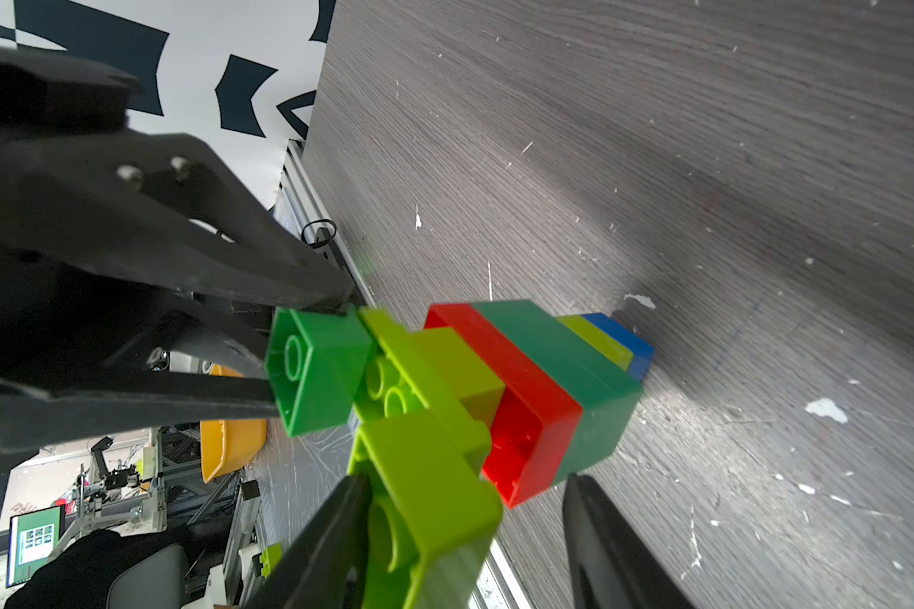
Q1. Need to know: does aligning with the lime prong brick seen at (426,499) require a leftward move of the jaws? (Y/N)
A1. Y.

